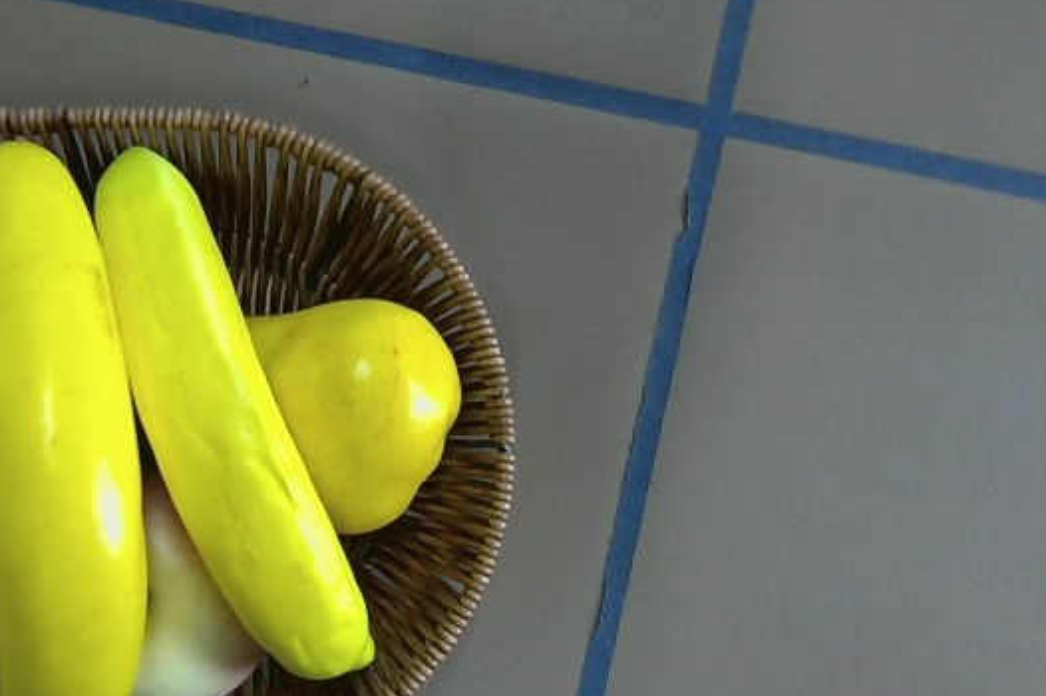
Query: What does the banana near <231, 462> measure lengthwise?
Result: 172 mm
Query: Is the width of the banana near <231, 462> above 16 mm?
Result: yes
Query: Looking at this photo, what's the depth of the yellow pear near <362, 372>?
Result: 280 mm
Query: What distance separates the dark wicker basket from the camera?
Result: 341 mm
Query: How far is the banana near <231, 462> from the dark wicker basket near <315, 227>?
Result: 121 mm
